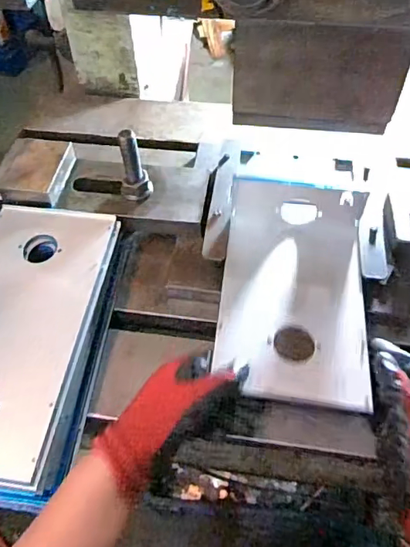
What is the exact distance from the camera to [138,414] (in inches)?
17.18

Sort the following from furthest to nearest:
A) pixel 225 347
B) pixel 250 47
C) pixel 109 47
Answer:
pixel 109 47, pixel 225 347, pixel 250 47

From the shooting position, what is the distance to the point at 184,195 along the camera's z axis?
24.12 inches

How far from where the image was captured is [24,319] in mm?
519

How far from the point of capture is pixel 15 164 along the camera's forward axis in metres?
0.601

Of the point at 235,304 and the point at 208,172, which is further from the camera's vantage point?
the point at 208,172

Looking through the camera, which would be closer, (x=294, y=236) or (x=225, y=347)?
(x=225, y=347)

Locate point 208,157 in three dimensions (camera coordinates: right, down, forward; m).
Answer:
(0.004, -0.160, 0.662)

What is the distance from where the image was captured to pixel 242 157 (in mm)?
639

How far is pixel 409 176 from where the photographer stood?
659 mm

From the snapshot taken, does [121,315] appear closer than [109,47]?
Yes

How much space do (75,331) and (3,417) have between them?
0.095m

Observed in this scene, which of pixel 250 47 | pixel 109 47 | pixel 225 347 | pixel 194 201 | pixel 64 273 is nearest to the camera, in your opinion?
pixel 250 47

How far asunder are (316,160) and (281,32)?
0.257m

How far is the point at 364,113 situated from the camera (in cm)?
46.7

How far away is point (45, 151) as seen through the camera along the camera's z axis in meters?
0.610

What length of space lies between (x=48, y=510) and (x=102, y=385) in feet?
0.475

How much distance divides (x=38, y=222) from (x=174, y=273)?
0.571ft

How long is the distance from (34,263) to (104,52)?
1.292ft

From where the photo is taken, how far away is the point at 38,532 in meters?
0.406

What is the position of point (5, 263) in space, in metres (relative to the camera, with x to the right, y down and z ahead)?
(-0.224, -0.013, 0.556)

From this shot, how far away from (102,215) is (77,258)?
0.203 feet

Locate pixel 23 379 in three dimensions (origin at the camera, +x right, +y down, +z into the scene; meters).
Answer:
(-0.172, 0.097, 0.487)
